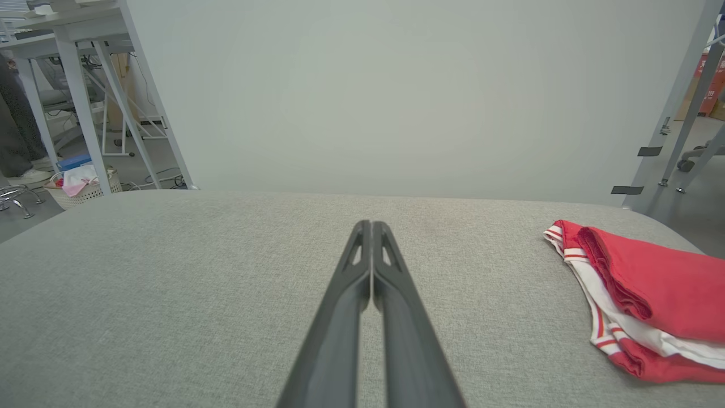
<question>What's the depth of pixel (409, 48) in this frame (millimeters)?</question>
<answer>The camera is 559 mm from pixel (409, 48).</answer>
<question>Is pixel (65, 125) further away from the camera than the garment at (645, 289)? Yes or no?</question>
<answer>yes</answer>
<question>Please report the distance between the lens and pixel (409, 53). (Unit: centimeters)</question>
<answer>It's about 56.4 cm away.</answer>
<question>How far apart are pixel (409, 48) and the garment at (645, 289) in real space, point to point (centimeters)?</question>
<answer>roughly 53.4 cm</answer>
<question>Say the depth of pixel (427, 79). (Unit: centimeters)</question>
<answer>58.1 cm from the camera.</answer>
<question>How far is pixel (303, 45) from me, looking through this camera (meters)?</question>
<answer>Pixel (303, 45) sits about 0.597 m away.</answer>
